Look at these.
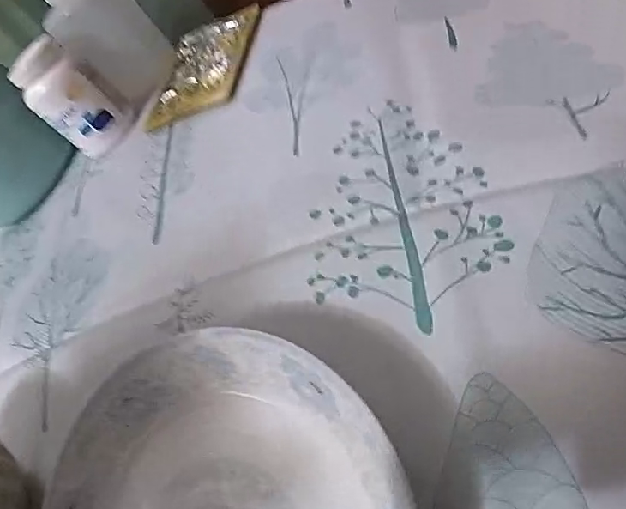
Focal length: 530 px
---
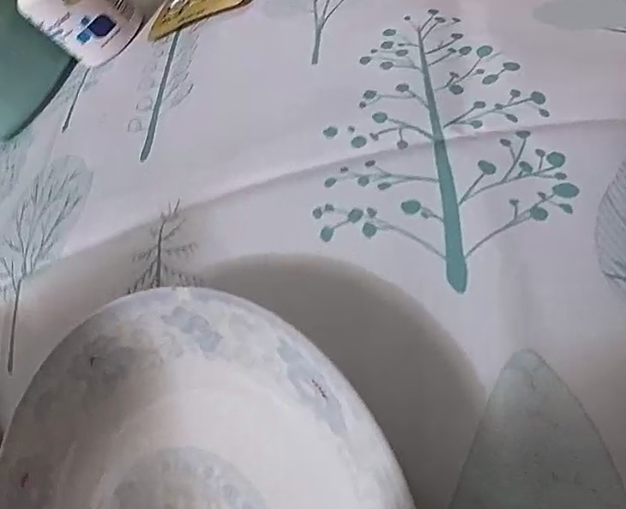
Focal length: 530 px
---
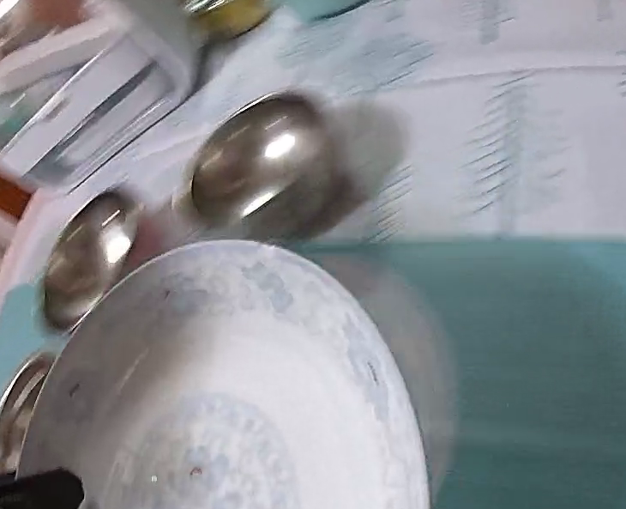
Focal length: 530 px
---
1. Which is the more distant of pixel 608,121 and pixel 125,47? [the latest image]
Pixel 125,47.
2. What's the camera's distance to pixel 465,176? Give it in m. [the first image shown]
Around 0.219 meters.
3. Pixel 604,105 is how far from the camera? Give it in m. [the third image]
Around 0.283 meters.
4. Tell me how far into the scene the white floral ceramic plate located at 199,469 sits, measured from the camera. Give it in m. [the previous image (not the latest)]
Around 0.154 meters.
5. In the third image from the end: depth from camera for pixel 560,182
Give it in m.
Around 0.198 meters.
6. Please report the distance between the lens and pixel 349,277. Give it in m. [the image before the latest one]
Around 0.165 meters.
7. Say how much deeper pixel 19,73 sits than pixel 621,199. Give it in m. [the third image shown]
Around 0.226 meters.
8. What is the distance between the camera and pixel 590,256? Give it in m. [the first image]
Around 0.177 meters.
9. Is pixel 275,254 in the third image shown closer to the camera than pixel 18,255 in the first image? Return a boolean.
True
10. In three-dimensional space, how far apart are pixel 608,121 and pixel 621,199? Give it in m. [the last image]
Around 0.061 meters.
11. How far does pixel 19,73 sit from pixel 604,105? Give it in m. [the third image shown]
Around 0.528 meters.
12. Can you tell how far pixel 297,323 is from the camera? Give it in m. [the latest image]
Around 0.162 meters.
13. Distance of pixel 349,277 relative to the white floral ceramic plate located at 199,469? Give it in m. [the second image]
Around 0.077 meters.
